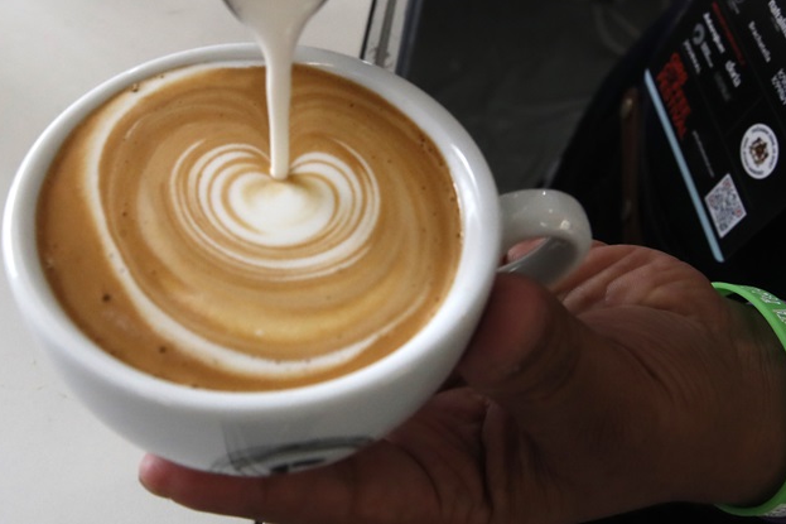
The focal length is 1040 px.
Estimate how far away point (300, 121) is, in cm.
26.8
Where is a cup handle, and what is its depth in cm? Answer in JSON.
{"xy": [548, 227], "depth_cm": 24.6}
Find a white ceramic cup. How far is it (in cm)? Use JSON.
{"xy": [321, 403], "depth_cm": 20.9}
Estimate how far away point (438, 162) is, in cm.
25.9
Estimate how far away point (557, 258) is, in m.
0.261
